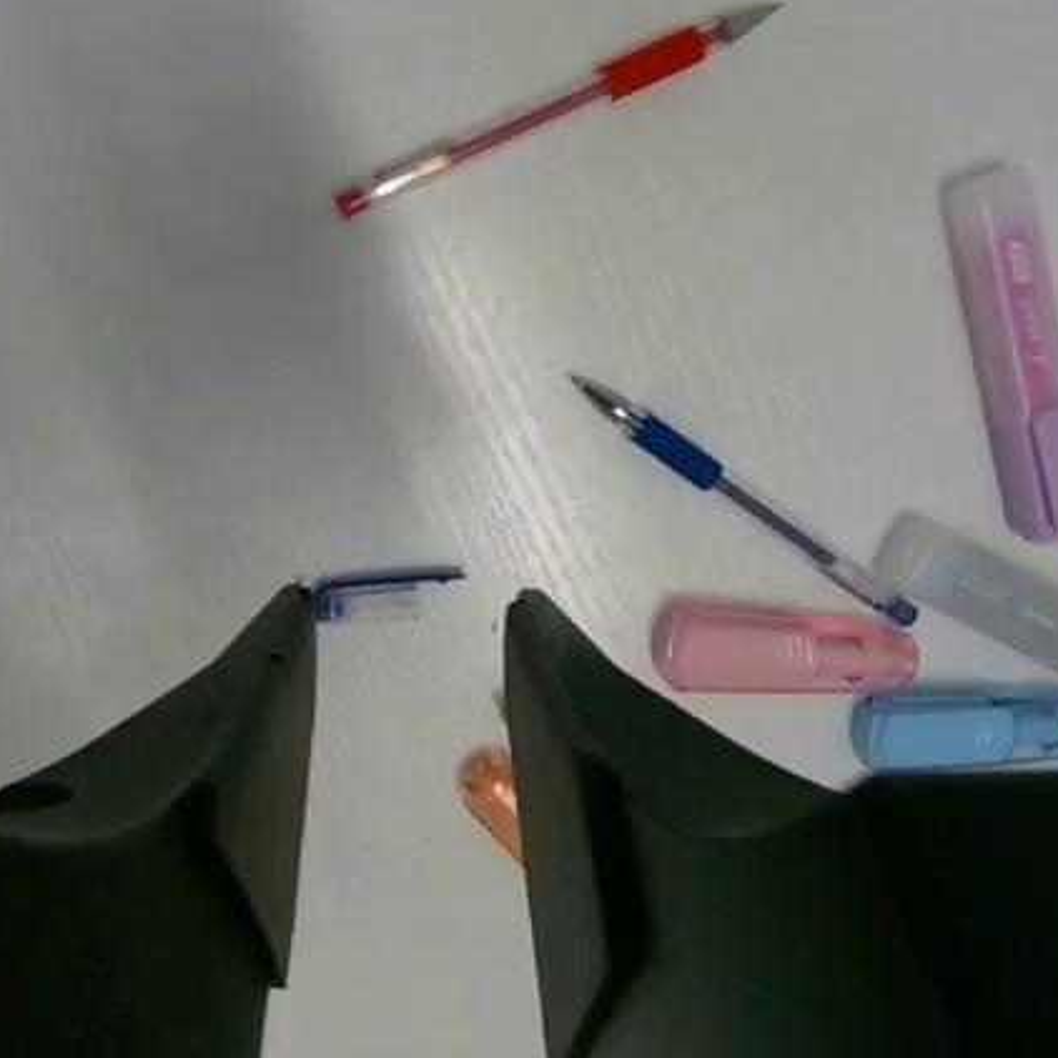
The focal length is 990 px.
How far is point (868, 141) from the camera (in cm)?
29.3
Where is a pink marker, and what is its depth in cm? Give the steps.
Location: (994, 229)
Endpoints: (982, 172), (1057, 538)
Apparent span = √((1057 − 982)² + (538 − 172)²) = 374 px
True span ≈ 11.6 cm
Distance from the camera = focal length × true span / apparent span = 990 × 11.6 / 374 = 30.7 cm
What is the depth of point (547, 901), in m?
0.11
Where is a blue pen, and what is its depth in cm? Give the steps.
Location: (688, 457)
Endpoints: (569, 375), (911, 621)
Apparent span = √((911 − 569)² + (621 − 375)²) = 421 px
True span ≈ 13.8 cm
Distance from the camera = focal length × true span / apparent span = 990 × 13.8 / 421 = 32.5 cm
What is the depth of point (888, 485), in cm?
31.4
